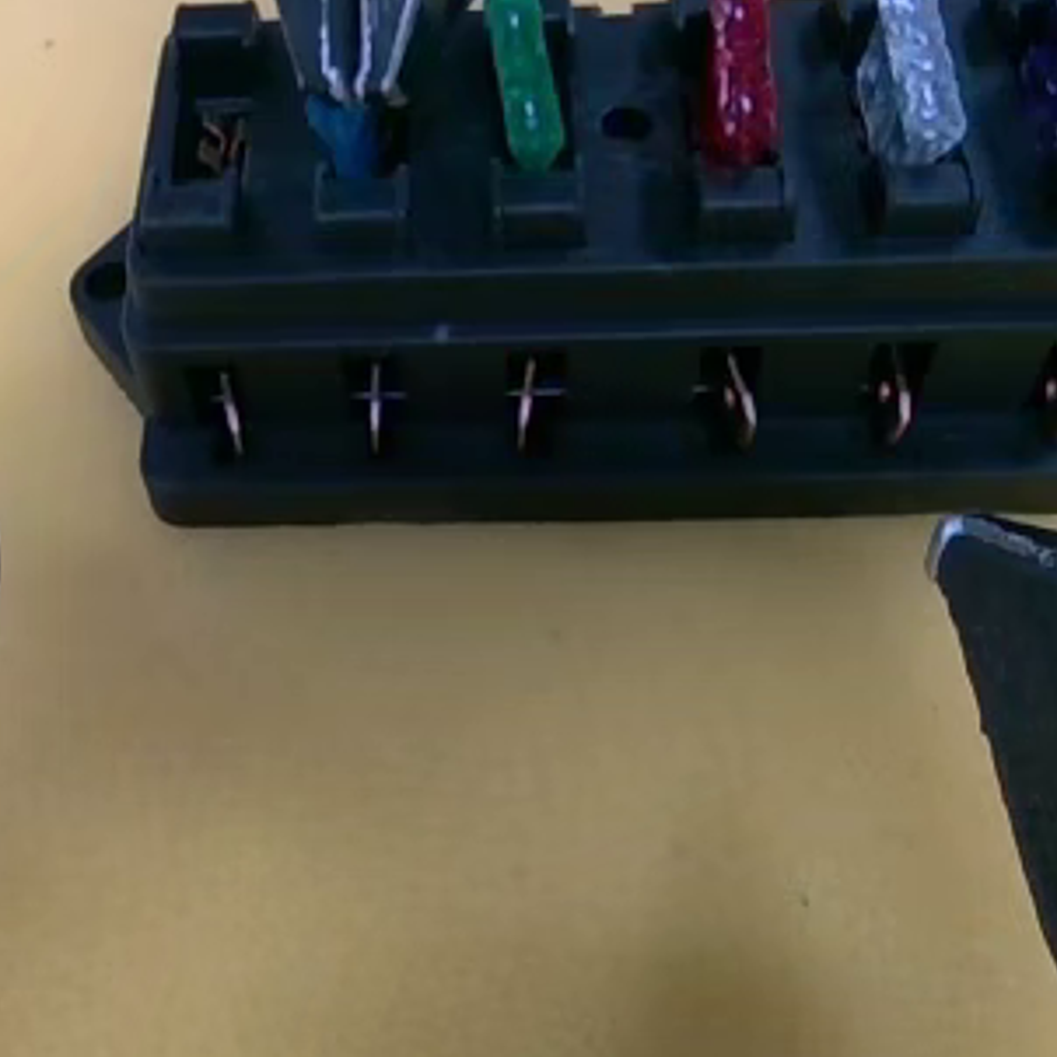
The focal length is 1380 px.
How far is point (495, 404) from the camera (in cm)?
13.0
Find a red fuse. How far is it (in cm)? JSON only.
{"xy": [743, 92], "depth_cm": 11.9}
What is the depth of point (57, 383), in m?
0.152
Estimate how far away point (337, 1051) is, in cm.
10.7
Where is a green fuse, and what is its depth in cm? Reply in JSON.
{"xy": [512, 5], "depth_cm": 12.6}
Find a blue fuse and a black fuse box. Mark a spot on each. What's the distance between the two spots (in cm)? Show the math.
Blue fuse: at (908, 75), depth ~ 11.9 cm
Black fuse box: at (628, 334), depth ~ 12.2 cm
Gap across the image ~ 3.3 cm
Depth gap = 12.2 - 11.9 = 0.3 cm
Distance = sqrt(gap across the image**2 + depth gap**2) = sqrt(3.3**2 + 0.3**2) = 3.3 cm
